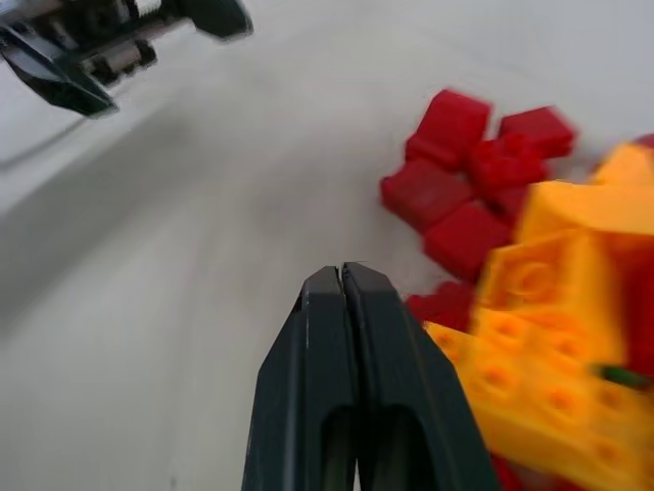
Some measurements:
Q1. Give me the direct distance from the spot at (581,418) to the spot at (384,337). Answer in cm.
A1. Approximately 6.3 cm.

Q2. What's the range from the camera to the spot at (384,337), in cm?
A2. About 6.6 cm from the camera.

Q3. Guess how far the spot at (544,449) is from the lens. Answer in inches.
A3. Somewhere near 3.7 in.

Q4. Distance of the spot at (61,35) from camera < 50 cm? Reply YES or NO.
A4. YES.

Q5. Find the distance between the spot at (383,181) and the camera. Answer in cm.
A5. That's 20.6 cm.

